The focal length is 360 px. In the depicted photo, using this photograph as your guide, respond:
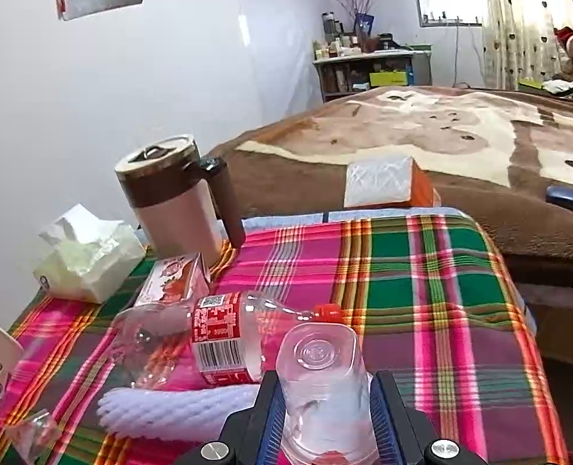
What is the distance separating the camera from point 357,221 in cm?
36.5

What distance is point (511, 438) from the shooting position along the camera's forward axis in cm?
14.1

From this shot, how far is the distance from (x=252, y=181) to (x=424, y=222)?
41.9 centimetres

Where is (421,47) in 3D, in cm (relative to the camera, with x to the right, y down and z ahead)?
(89.6, -135.6, 220.6)

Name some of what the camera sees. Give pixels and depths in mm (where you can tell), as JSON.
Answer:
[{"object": "table", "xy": [449, 315], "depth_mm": 235}, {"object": "clear cup", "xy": [323, 403]}]

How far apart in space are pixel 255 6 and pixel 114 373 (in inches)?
82.68

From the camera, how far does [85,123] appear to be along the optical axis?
1.18 metres

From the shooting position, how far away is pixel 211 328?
205 mm

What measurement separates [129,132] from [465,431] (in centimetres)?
150.5

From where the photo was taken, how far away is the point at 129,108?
4.373 feet

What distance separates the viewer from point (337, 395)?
0.401 ft

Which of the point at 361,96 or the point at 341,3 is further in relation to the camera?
the point at 341,3

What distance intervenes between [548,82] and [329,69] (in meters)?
1.44

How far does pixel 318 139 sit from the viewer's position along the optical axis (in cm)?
90.8

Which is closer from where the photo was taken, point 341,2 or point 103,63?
point 103,63

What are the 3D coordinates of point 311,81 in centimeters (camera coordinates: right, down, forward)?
(14.6, -103.7, 231.4)

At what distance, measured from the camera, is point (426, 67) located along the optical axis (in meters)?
2.19

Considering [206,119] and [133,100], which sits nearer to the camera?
[133,100]
